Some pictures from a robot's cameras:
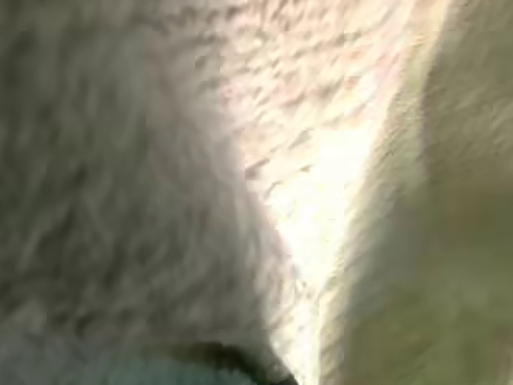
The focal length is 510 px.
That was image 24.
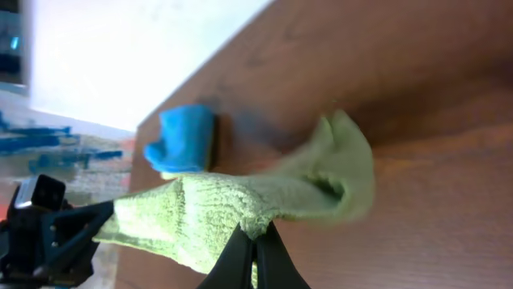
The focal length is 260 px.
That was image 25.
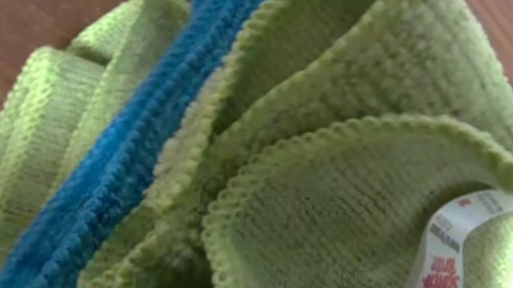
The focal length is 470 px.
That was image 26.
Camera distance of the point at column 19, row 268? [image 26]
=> 10.4 centimetres
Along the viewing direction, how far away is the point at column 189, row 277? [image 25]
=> 51.0 centimetres
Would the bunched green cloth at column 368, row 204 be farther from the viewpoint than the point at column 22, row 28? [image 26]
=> No
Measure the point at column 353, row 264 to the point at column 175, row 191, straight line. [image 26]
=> 4.1 centimetres
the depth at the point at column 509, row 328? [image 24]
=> 15.7 centimetres
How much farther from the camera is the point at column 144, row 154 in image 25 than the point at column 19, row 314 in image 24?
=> 84.4 centimetres
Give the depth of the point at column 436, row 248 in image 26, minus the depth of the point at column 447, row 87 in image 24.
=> -4.2 centimetres
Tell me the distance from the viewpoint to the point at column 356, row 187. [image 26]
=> 9.0 centimetres
